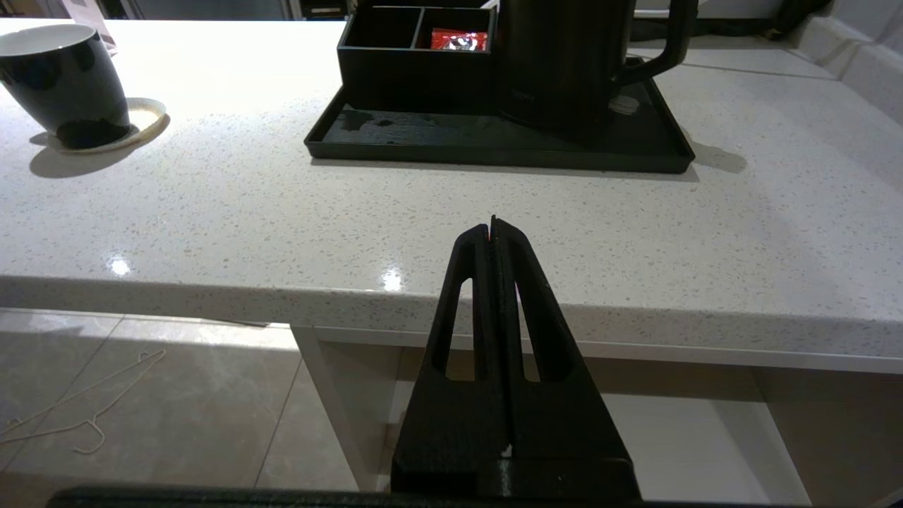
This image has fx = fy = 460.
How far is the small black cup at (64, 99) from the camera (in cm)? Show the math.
Physical size ≈ 11.7 cm
Edges: (48, 26), (76, 149)
Size in pixels = √((76 - 48)² + (149 - 26)²) = 126 px
Depth = focal length × physical size / size in pixels = 460 × 11.7 / 126 = 42.7 cm
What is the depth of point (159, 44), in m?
0.611
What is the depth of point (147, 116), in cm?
46.2
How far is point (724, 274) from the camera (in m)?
0.312
